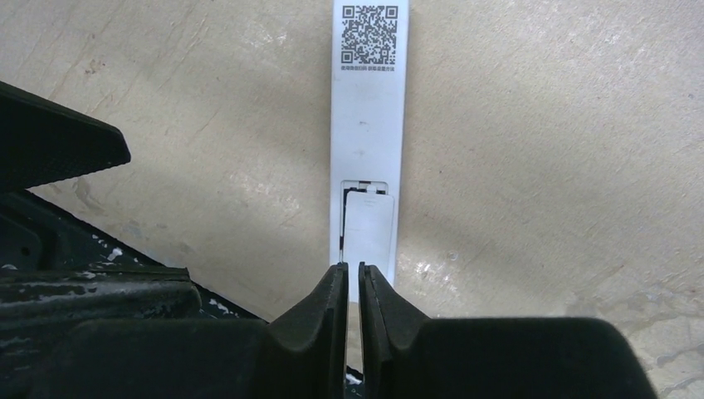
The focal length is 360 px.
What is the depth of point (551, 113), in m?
0.18
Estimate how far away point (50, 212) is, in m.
0.23
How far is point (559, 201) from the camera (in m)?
0.19
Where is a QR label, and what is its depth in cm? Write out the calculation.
Location: (370, 21)
Edge pixels: (342, 36), (396, 38)
Apparent size = √((396 − 342)² + (38 − 36)²) = 54 px
Physical size ≈ 2.5 cm
Depth = focal length × physical size ÷ apparent size = 360 × 2.5 ÷ 54 = 16.7 cm
